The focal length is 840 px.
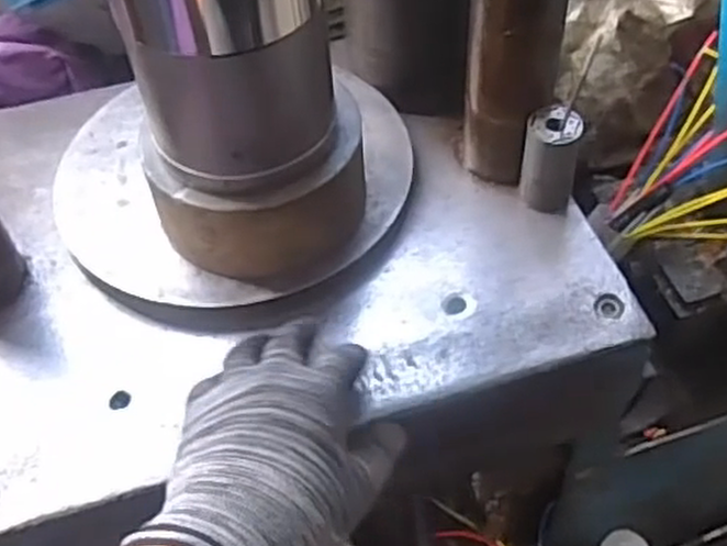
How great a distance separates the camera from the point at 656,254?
2.269 ft

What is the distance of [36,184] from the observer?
665 millimetres

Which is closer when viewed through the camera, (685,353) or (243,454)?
(243,454)

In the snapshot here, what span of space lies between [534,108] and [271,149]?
0.645 feet

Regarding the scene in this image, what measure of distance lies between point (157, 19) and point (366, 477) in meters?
0.266

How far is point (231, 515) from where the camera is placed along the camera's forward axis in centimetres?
38.1

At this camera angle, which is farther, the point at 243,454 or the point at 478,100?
the point at 478,100

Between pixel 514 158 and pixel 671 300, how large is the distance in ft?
0.620

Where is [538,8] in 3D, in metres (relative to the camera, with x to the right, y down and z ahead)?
(0.113, -0.170, 0.520)

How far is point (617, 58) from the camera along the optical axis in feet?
2.475

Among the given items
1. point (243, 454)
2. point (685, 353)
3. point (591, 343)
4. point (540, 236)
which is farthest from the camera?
point (685, 353)

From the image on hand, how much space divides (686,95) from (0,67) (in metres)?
0.643

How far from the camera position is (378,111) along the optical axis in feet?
2.163

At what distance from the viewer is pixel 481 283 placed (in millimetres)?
580

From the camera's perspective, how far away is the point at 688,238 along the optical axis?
69.7 cm

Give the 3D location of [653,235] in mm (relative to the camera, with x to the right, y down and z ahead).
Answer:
(249, -33, 704)

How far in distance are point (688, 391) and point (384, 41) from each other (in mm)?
392

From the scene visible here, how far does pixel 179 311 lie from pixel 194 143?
12.6cm

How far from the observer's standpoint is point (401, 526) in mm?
844

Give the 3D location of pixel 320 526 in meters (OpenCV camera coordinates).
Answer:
(-0.019, 0.117, 0.400)

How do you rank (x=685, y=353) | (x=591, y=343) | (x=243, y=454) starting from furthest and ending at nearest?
(x=685, y=353) > (x=591, y=343) > (x=243, y=454)

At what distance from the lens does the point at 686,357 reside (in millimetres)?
691
